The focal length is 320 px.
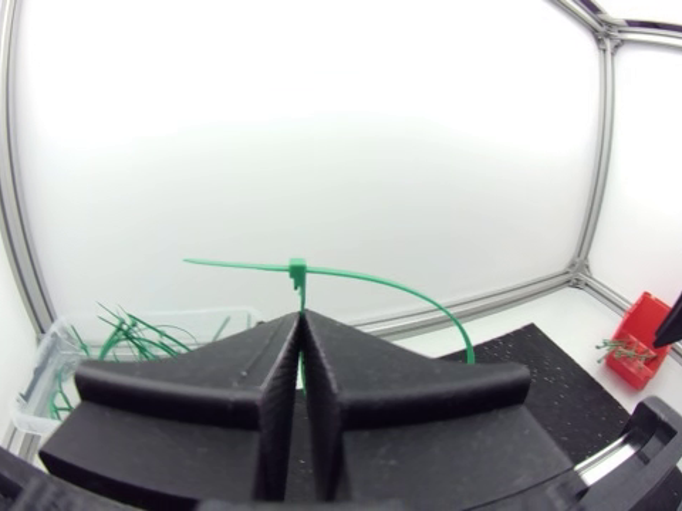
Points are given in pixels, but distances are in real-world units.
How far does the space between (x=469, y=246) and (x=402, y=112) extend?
315 mm

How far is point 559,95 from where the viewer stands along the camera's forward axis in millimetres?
570

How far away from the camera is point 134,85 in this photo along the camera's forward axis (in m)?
0.328

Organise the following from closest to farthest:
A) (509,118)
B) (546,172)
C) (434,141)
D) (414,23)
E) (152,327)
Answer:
(152,327) < (414,23) < (434,141) < (509,118) < (546,172)

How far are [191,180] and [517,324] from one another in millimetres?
726

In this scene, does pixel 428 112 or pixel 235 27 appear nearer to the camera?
pixel 235 27

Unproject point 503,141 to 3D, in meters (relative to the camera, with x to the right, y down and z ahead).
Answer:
(0.335, -0.221, 0.564)

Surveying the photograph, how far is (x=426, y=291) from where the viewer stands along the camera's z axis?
650 mm

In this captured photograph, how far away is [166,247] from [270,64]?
0.314 meters

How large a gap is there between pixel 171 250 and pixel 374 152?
35.3 cm

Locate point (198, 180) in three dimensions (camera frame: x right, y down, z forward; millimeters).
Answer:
(-202, -105, 418)

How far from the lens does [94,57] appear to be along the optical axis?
0.285m

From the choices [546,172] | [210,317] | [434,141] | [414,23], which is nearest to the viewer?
[210,317]

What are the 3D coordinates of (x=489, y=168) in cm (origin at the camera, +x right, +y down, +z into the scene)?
(30.0, -16.6, 57.7)

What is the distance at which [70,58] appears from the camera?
0.882 ft

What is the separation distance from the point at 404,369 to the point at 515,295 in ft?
2.583

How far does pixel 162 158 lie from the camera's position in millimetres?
386

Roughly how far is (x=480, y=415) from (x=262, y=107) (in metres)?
0.448

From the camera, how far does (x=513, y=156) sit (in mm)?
588

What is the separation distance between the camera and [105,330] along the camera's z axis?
32.7 cm

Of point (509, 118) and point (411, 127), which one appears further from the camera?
point (509, 118)

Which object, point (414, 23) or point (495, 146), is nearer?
point (414, 23)

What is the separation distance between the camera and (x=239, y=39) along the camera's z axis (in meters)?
0.351
